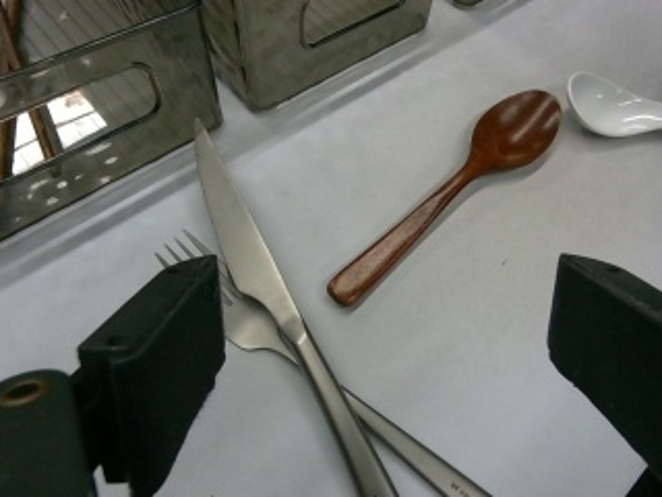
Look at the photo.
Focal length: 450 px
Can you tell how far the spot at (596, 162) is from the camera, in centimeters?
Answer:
26.4
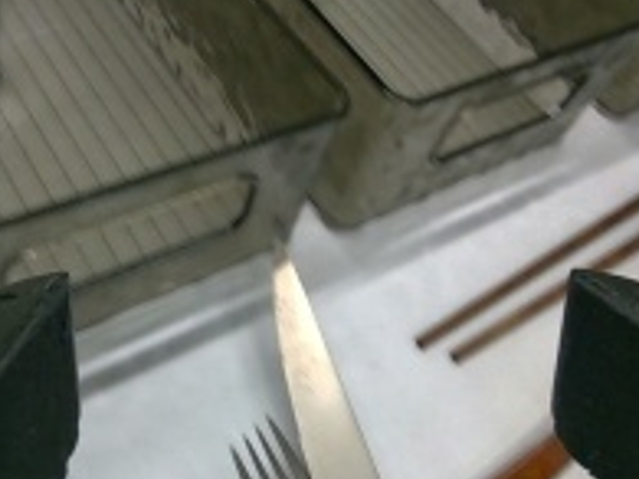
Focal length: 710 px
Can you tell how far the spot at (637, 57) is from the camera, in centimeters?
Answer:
36.8
